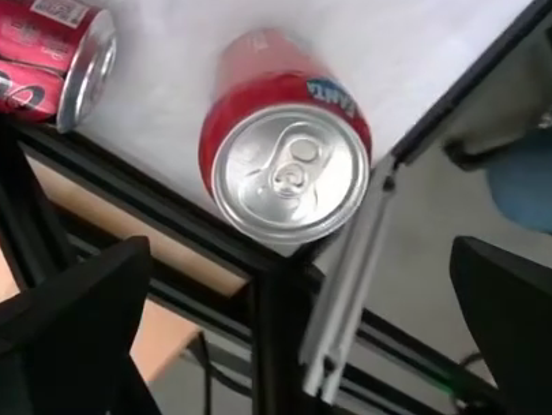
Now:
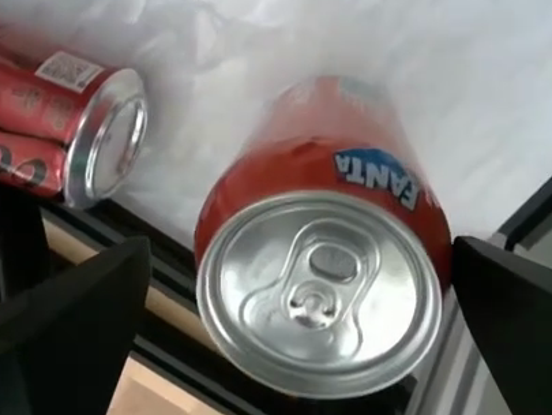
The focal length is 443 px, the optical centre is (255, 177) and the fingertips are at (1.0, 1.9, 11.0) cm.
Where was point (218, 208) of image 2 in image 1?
[225, 118]
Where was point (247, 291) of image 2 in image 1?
[242, 170]
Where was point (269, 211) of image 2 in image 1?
[263, 118]
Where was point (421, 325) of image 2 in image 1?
[351, 190]
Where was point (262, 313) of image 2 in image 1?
[253, 189]
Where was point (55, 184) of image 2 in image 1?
[49, 109]
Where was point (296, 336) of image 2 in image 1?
[275, 204]
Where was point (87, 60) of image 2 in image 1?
[72, 0]
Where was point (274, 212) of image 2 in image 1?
[266, 119]
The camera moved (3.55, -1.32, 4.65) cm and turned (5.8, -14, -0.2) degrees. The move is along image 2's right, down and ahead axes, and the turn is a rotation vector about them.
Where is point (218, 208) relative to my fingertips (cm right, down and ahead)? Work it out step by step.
Match in image 1: (225, 118)
Lens distortion: small
Without the rotation = (225, 118) rotated by (-5.8, 14, 0.2) degrees = (334, 163)
Parallax in x = 334 - 218 = 116 px
Pixels from centre = 334 - 255 = 79 px
Depth = (focal length · move right - pixels from centre · move ahead) / parallax = (443 · 3.55 - 79 · 4.65) / 116 = (1572.65 - 367.35) / 116 = 1205.3 / 116 = 10.4 cm
Right of the camera = (x - centre x) · depth / focal length = (218 - 255) · 10.4 / 443 = -0.9 cm
Down from the camera = (y - centre y) · depth / focal length = (208 - 177) · 10.4 / 443 = 0.7 cm
Offset = (right, down, depth) - fingertips = (-0.9, 0.7, 10.4) - (1.0, 1.9, 11.0) = (-1.9, -1.2, -0.6) cm
If I closed now, would that point be between the fingertips? maybe
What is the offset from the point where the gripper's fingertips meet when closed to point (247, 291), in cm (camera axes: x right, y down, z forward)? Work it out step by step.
Match in image 1: (242, 170)
Lens distortion: small
Without the rotation = (242, 170) rotated by (-5.8, 14, 0.2) degrees = (352, 216)
Parallax in x = 352 - 247 = 105 px
Pixels from centre = 352 - 255 = 97 px
Depth = (focal length · move right - pixels from centre · move ahead) / parallax = (443 · 3.55 - 97 · 4.65) / 105 = (1572.65 - 451.05) / 105 = 1121.6 / 105 = 10.7 cm
Right of the camera = (x - centre x) · depth / focal length = (247 - 255) · 10.7 / 443 = -0.2 cm
Down from the camera = (y - centre y) · depth / focal length = (291 - 177) · 10.7 / 443 = 2.8 cm
Offset = (right, down, depth) - fingertips = (-0.2, 2.8, 10.7) - (1.0, 1.9, 11.0) = (-1.2, 0.9, -0.3) cm
If I closed now, would that point be between the fingertips? yes
